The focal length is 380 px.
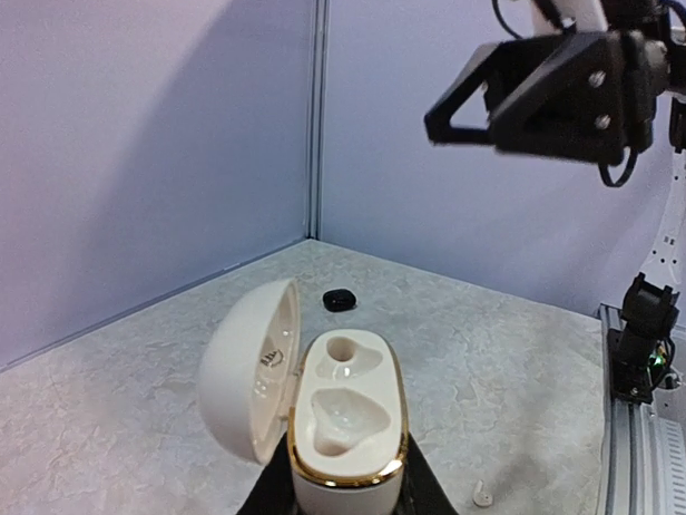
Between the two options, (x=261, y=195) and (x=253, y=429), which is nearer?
(x=253, y=429)

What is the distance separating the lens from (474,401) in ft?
1.417

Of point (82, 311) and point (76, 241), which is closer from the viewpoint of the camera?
point (76, 241)

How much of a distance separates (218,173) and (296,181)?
254 millimetres

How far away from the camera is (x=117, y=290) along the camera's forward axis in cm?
58.2

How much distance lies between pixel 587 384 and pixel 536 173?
1.368 feet

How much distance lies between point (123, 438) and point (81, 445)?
5.1 cm

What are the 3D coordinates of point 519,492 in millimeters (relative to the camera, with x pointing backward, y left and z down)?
(-301, -175, 234)

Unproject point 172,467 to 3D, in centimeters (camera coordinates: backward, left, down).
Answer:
(-31.6, 17.2, 21.2)

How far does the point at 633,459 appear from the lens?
310 mm

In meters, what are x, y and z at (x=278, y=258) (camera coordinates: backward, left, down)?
(-0.833, 0.142, 0.001)

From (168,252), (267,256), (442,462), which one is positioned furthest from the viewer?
(267,256)

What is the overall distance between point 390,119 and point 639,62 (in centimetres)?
72.7

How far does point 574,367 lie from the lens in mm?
484

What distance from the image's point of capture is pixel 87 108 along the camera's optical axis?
1.491 ft

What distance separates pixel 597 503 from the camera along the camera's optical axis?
0.269 meters

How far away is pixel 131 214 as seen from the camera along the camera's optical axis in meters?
0.574

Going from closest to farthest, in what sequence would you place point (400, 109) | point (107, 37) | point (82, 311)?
point (107, 37) → point (82, 311) → point (400, 109)

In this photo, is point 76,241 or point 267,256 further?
point 267,256

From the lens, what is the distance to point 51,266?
46.7 centimetres

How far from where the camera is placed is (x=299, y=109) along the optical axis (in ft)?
2.844

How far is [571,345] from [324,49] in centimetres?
84.3

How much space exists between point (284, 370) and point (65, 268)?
578mm
